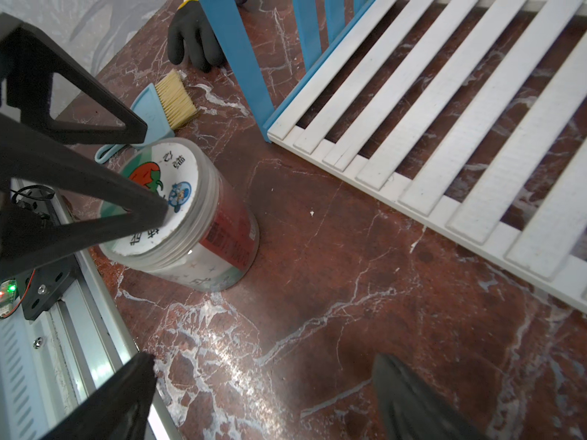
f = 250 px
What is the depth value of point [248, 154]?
25.2cm
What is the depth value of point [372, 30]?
25.8cm
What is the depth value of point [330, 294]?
18.0cm
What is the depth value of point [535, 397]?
13.9cm
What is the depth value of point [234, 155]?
25.7cm
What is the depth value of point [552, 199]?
15.6cm
